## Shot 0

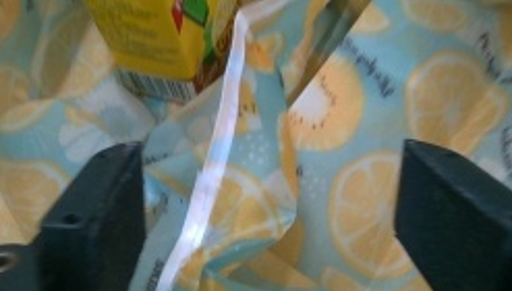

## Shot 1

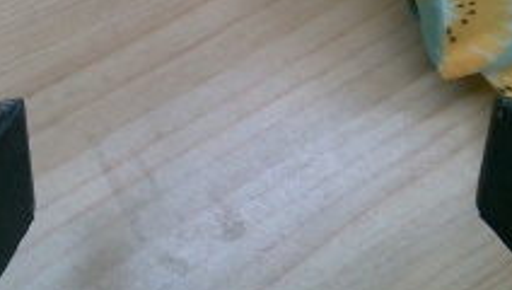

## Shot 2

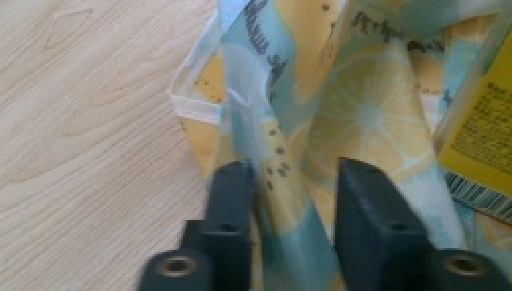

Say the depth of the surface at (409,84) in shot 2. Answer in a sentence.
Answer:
From the lens, the surface at (409,84) in shot 2 is about 168 mm away.
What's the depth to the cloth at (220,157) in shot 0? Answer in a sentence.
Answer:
The cloth at (220,157) in shot 0 appears at a camera distance of 149 mm.
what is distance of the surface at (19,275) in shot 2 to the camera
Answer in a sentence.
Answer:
From the lens, the surface at (19,275) in shot 2 is about 173 mm away.
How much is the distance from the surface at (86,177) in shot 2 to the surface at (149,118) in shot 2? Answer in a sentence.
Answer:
The surface at (86,177) in shot 2 and the surface at (149,118) in shot 2 are 38 mm apart.
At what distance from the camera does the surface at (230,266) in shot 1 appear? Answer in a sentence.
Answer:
The surface at (230,266) in shot 1 lies at roughly 126 mm from the camera.
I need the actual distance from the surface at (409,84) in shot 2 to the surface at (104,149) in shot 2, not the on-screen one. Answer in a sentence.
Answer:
distance from the surface at (409,84) in shot 2 to the surface at (104,149) in shot 2 is roughly 130 mm
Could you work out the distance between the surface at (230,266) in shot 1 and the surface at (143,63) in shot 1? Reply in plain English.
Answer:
Straight-line distance, the surface at (230,266) in shot 1 to the surface at (143,63) in shot 1: 60 mm.
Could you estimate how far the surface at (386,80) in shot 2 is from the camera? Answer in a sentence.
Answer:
The surface at (386,80) in shot 2 appears at a camera distance of 171 mm.
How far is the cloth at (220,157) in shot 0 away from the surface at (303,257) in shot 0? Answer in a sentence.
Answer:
Going straight from the cloth at (220,157) in shot 0 to the surface at (303,257) in shot 0 covers 58 mm.
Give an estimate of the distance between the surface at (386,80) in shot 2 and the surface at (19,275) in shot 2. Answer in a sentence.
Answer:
The Euclidean distance from the surface at (386,80) in shot 2 to the surface at (19,275) in shot 2 measures 165 mm.
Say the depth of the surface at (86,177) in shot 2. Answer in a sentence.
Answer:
The surface at (86,177) in shot 2 lies at roughly 189 mm from the camera.
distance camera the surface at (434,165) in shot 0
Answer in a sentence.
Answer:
The surface at (434,165) in shot 0 lies at roughly 92 mm from the camera.
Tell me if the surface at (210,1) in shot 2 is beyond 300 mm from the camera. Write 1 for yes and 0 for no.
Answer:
0
